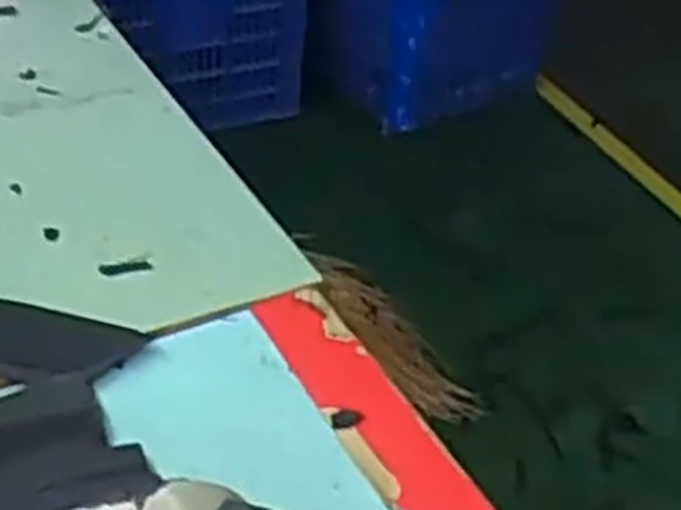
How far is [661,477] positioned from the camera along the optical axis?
1541mm

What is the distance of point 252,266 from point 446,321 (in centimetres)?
128.9

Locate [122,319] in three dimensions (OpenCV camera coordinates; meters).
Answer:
(-0.120, 0.035, 0.597)

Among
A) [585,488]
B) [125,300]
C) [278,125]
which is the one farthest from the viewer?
[278,125]

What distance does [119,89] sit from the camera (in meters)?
0.795

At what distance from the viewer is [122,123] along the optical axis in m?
0.763

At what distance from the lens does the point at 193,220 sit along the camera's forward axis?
2.189 ft

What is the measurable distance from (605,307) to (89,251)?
1407mm

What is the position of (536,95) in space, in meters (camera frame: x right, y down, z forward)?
(0.387, -0.315, 2.221)

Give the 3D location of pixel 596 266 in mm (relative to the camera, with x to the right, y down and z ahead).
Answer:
(447, 20, 1947)

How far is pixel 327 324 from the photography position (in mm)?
612

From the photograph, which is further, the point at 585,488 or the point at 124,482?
the point at 585,488

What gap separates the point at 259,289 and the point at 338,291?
90.4cm

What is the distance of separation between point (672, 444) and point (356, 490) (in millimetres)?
1164

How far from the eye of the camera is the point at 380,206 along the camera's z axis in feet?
5.976

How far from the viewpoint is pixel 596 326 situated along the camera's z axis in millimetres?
1672

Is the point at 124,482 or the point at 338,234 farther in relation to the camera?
the point at 338,234

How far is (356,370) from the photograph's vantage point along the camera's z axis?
1.912 ft

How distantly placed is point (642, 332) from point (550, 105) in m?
0.650

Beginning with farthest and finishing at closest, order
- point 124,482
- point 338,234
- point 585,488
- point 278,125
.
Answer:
point 278,125
point 338,234
point 585,488
point 124,482

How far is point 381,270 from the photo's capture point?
187.7 cm

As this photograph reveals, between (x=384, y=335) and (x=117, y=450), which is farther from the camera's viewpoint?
(x=384, y=335)

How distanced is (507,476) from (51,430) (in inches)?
43.13
